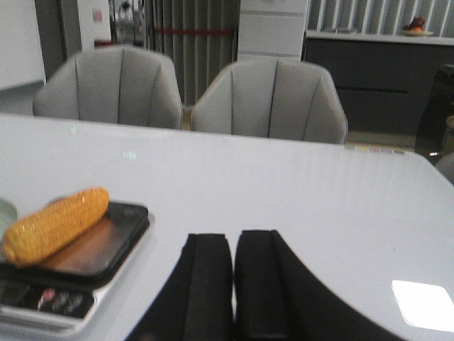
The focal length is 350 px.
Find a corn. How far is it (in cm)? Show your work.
Position in the image: (37, 236)
Edges: (45, 207), (67, 243)
Size in the image = √((67 - 45)² + (243 - 207)²) = 42 px
Real size ≈ 4.5 cm
Distance from the camera = focal length × real size / size in the image = 350 × 4.5 / 42 = 37.5 cm
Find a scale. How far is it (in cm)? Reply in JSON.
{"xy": [51, 298], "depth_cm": 33.6}
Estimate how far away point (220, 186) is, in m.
0.63
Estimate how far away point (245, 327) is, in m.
0.08
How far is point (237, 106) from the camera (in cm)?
117.8
